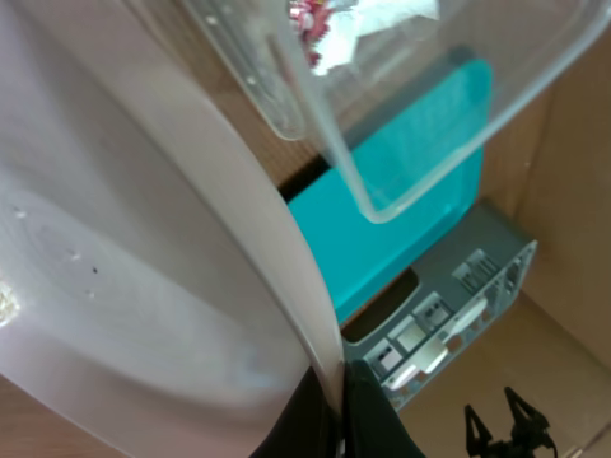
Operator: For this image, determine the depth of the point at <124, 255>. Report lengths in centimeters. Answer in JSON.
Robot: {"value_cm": 12.3}
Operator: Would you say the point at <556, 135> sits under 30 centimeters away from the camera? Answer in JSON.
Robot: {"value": false}
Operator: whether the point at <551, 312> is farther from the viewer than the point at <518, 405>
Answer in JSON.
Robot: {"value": true}
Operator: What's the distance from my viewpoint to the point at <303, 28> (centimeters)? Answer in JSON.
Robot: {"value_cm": 16.0}
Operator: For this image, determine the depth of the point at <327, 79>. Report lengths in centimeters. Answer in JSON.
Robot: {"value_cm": 25.8}
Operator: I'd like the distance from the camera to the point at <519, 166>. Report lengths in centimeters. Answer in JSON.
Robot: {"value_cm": 64.5}
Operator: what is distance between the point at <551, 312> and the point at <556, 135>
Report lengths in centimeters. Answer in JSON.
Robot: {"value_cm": 61.0}
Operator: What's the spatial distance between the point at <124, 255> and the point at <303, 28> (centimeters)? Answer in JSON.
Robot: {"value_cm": 10.5}
